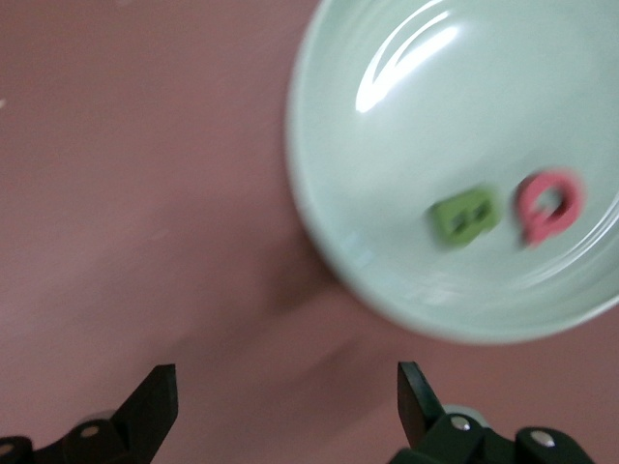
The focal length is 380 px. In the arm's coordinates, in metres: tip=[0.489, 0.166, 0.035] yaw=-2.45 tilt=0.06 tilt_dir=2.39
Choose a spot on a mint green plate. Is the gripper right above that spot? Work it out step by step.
Mint green plate: at (424, 101)
Going straight down, the gripper lands at: (290, 331)
Error right in the image: about 0.067 m
Error up in the image: about 0.117 m
Image right, in the arm's axes = (cos(yaw), sin(yaw)) = (cos(-2.45), sin(-2.45)) = (-0.770, -0.638)
Image up, in the arm's axes = (-sin(yaw), cos(yaw)) = (0.638, -0.770)
Move = error right * image right + error up * image up = 0.067 * (-0.770, -0.638) + 0.117 * (0.638, -0.770) = (0.023, -0.133) m
Target = tip + move = (0.489, 0.166) + (0.023, -0.133) = (0.512, 0.033) m
Length of the move = sqrt(0.023^2 + (-0.133)^2) = 0.135 m
Lined up (within 0.02 m)? 0.135 >= 0.02, so no
